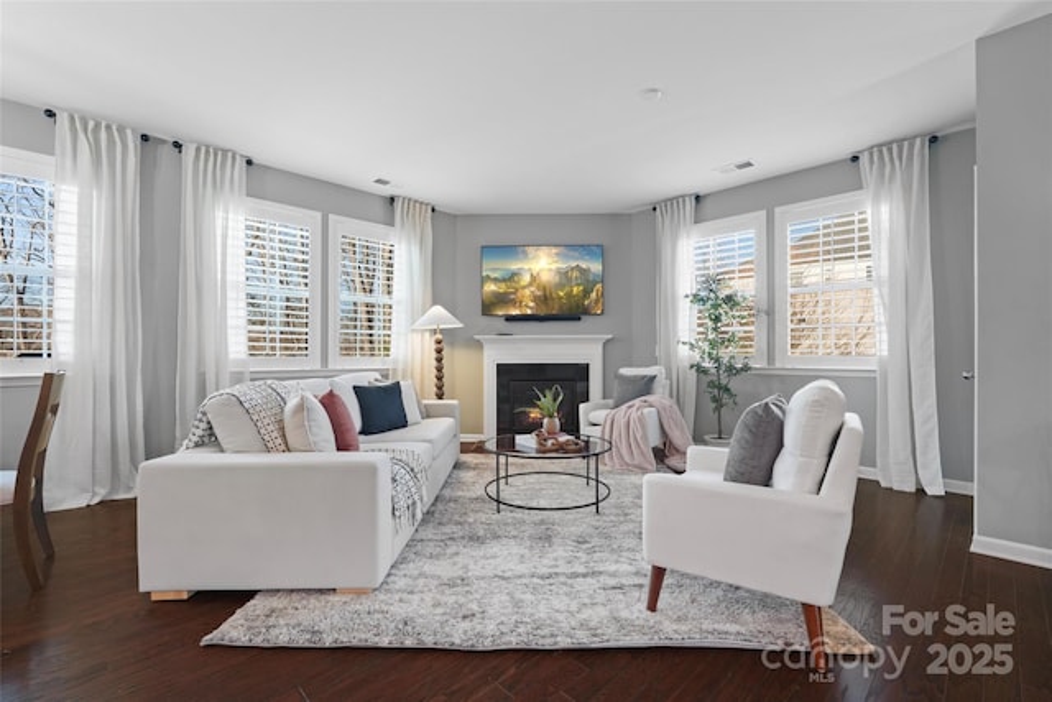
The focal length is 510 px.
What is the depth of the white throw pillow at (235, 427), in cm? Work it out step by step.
Endpoints: (221, 395), (250, 453)
True span ≈ 30.6 cm
Span in pixels = √((250 - 221)² + (453 - 395)²) = 65 px
Distance from the camera = focal length · true span / span in pixels = 510 · 30.6 / 65 = 240.1 cm
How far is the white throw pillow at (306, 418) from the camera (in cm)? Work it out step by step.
Endpoints: (306, 392), (306, 452)
True span ≈ 28.7 cm
Span in pixels = 452 - 392 = 60 px
Distance from the camera = focal length · true span / span in pixels = 510 · 28.7 / 60 = 243.9 cm
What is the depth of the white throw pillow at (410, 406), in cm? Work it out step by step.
Endpoints: (406, 379), (416, 424)
True span ≈ 38.8 cm
Span in pixels = √((416 - 406)² + (424 - 379)²) = 46 px
Distance from the camera = focal length · true span / span in pixels = 510 · 38.8 / 46 = 430.2 cm
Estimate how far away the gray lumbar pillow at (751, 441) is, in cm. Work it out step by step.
Endpoints: (772, 395), (755, 485)
True span ≈ 36.2 cm
Span in pixels = √((772 - 755)² + (485 - 395)²) = 92 px
Distance from the camera = focal length · true span / span in pixels = 510 · 36.2 / 92 = 200.7 cm
